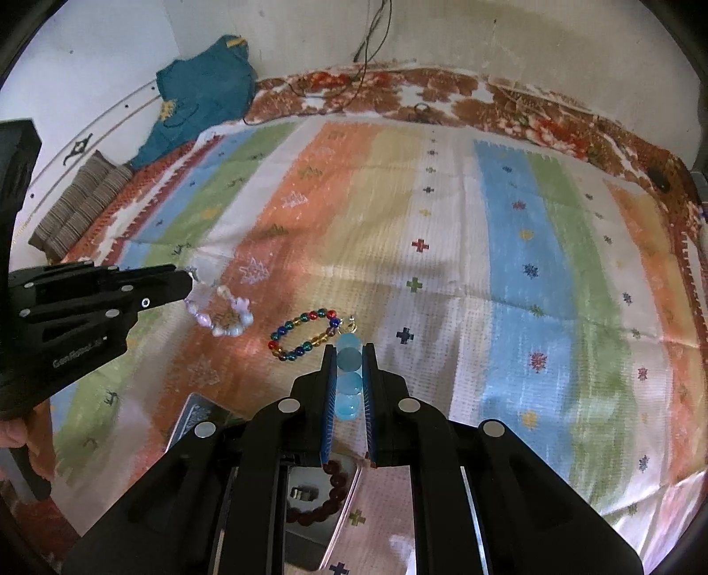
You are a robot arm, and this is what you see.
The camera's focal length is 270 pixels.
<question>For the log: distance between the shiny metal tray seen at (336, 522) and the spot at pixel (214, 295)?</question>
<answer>approx. 27.8cm</answer>
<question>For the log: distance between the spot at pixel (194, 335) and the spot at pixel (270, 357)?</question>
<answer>approx. 10.2cm</answer>
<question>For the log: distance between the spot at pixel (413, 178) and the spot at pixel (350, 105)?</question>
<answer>approx. 36.3cm</answer>
